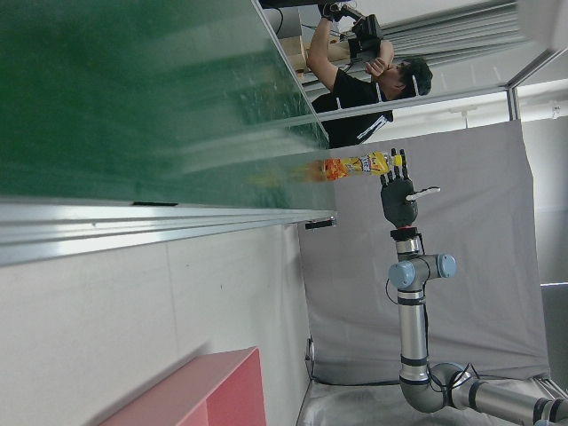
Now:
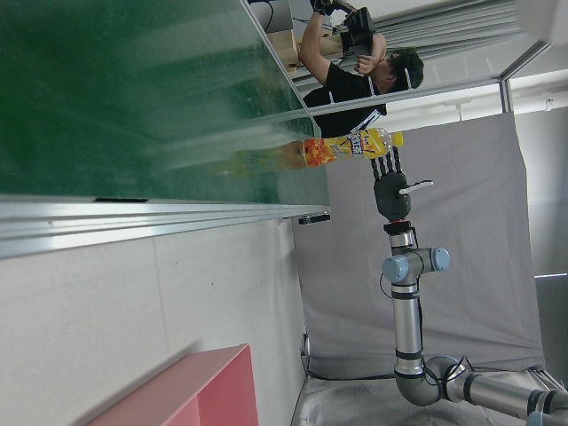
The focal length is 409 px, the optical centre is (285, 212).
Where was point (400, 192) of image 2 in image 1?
[407, 198]
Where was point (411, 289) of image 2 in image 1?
[417, 295]
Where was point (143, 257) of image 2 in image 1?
[156, 259]
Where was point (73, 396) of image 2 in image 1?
[88, 395]
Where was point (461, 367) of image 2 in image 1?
[467, 375]
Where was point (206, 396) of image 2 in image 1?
[216, 398]
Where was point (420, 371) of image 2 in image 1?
[425, 377]
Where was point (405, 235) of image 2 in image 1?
[411, 241]
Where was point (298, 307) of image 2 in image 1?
[303, 311]
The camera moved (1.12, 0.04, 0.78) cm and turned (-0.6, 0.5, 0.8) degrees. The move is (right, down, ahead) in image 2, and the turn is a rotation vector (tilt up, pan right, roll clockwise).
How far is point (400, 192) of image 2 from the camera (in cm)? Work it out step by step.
Match in image 1: (407, 198)
Lens distortion: small
With the camera's turn undone = (407, 198) rotated by (0.6, -0.5, -0.8) degrees = (403, 192)
Parallax in x = 403 - 400 = 3 px, too small to triangulate
Depth ~ 128.1 cm
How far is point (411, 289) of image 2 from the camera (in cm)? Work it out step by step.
Match in image 1: (417, 295)
Lens distortion: small
With the camera's turn undone = (417, 295) rotated by (0.6, -0.5, -0.8) degrees = (414, 289)
Parallax in x = 414 - 411 = 3 px, too small to triangulate
Depth ~ 119.9 cm
